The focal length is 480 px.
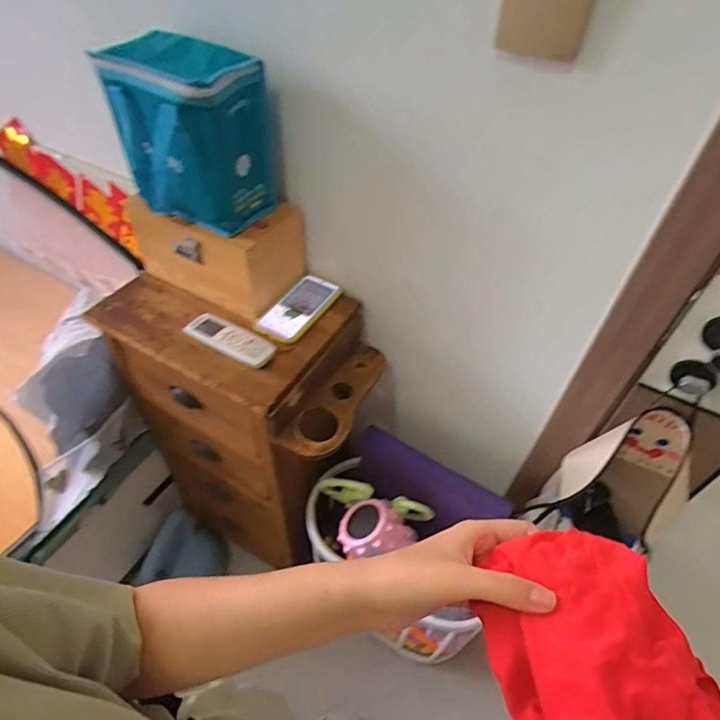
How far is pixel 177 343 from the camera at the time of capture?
805mm

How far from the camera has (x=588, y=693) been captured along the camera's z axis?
8.92 inches

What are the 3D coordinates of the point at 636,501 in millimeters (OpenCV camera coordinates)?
(474, 243, 820)

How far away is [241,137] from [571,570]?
2.225ft

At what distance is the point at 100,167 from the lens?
1.116 m

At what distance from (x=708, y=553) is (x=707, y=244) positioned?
2.146 feet

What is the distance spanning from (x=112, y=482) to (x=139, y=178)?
66.3 cm

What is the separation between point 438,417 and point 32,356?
110.2 cm

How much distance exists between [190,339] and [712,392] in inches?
30.59

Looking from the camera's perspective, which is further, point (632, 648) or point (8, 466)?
point (8, 466)

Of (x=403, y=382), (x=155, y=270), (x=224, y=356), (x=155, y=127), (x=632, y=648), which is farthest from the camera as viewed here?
(x=403, y=382)

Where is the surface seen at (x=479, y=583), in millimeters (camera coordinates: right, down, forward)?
(68, 126, 271)

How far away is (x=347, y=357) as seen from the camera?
888 millimetres

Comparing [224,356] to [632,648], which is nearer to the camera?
[632,648]

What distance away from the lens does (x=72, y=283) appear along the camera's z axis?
4.673 feet

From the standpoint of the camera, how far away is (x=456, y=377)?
0.954 meters

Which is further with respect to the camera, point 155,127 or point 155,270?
point 155,270

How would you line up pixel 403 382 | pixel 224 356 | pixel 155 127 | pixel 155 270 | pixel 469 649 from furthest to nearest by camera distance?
pixel 469 649 > pixel 403 382 > pixel 155 270 > pixel 224 356 > pixel 155 127

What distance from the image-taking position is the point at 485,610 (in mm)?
294

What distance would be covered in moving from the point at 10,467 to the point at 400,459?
89.2cm

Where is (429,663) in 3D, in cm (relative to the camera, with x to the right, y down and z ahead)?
(17.5, 76.0, 119.9)

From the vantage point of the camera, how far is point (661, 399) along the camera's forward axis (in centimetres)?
68.8

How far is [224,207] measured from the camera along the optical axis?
747 mm
